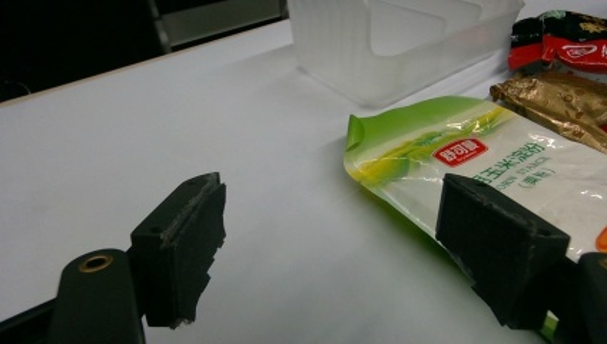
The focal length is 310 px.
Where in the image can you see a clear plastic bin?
(400, 43)

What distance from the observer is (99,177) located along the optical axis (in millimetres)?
232

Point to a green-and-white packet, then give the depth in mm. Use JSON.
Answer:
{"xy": [494, 165], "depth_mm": 194}

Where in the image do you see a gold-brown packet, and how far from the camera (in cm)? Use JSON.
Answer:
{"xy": [559, 101], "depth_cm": 24.1}

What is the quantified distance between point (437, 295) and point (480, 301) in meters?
0.021

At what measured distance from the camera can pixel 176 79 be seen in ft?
1.111

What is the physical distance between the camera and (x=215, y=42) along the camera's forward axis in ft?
1.299

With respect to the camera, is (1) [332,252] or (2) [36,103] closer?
(1) [332,252]

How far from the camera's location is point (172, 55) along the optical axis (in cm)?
38.4

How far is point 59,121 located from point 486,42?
429mm

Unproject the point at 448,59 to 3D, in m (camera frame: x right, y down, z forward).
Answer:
(0.139, -0.108, 0.296)

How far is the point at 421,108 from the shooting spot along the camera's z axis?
9.62 inches

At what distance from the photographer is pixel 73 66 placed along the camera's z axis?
1.263 m

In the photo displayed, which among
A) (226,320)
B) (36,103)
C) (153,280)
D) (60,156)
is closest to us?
(153,280)

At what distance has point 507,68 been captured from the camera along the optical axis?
1.089 ft

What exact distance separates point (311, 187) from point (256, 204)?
0.129ft

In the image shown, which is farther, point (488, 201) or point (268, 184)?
point (268, 184)

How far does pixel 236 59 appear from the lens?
1.208 feet

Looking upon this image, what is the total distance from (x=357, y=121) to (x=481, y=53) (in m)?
0.209

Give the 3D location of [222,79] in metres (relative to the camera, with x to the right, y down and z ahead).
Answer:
(-0.087, -0.100, 0.334)
